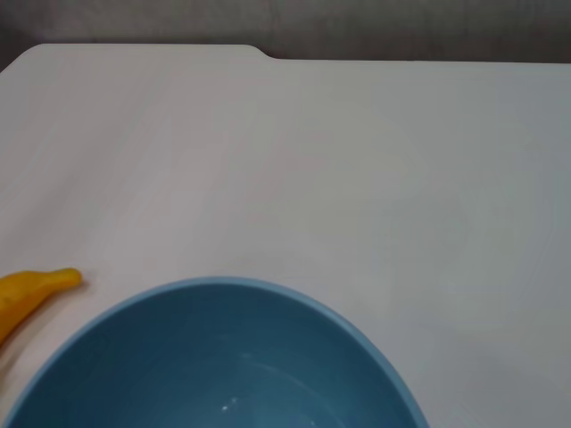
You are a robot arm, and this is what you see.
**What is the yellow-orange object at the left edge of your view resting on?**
It is resting on the white tabletop.

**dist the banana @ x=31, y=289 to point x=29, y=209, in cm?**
13.0

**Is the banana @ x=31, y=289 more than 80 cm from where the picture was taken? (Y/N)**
N.

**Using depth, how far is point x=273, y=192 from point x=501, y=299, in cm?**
18.8

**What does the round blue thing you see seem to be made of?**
It seems to be made of smooth plastic.

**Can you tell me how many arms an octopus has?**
Eight arms

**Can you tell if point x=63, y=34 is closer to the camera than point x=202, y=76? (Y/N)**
N.

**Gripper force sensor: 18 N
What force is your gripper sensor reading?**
My gripper force sensor reads 18 N.

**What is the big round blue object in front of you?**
It looks like a bowl.

